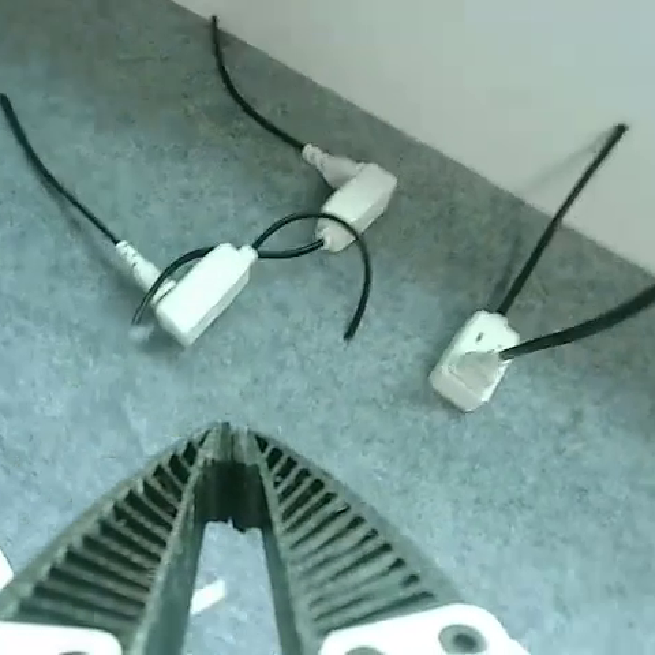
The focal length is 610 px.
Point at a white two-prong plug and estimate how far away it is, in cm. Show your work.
Position in the image: (467, 374)
Edges: (451, 401), (504, 317)
Span in the image = √((504 − 451)² + (401 − 317)²) = 99 px
Physical span ≈ 5.6 cm
Distance from the camera = focal length × physical span / span in the image = 610 × 5.6 / 99 = 34.5 cm
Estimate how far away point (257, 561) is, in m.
0.28
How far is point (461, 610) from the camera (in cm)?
8.0
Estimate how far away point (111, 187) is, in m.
0.36
